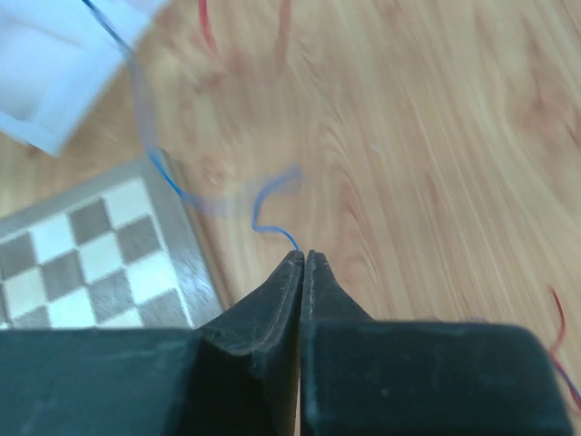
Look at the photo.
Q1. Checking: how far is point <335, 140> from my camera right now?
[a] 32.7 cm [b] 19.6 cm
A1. [a] 32.7 cm

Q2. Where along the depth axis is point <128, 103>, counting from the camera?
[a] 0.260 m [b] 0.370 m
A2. [b] 0.370 m

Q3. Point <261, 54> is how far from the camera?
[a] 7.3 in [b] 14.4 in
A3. [b] 14.4 in

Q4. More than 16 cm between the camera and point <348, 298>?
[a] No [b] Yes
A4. [a] No

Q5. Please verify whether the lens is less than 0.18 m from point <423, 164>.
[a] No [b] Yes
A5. [a] No

